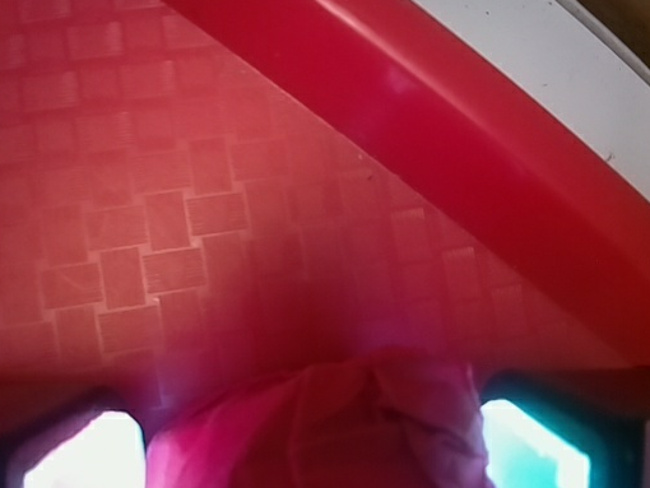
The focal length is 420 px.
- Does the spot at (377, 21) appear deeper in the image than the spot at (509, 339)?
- No.
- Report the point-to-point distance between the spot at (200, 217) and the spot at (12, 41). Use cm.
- 5.4 centimeters.
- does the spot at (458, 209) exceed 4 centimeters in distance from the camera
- Yes.
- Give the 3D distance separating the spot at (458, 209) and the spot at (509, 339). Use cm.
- 3.2 centimeters.
